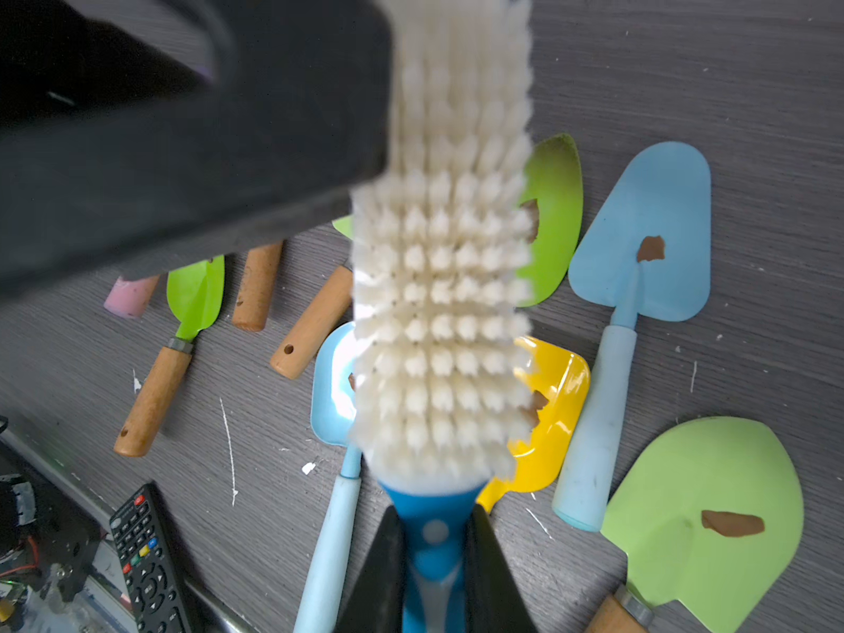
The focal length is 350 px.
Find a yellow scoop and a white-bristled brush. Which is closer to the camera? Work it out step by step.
Yellow scoop: pixel (557, 376), depth ≈ 20.1 cm
White-bristled brush: pixel (466, 86), depth ≈ 5.8 cm
Comparison: 5.8 < 20.1
Answer: white-bristled brush
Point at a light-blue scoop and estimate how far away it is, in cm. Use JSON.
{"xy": [332, 410], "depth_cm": 25.1}
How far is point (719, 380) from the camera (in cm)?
19.2
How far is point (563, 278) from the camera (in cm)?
21.9
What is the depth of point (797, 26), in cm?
20.0
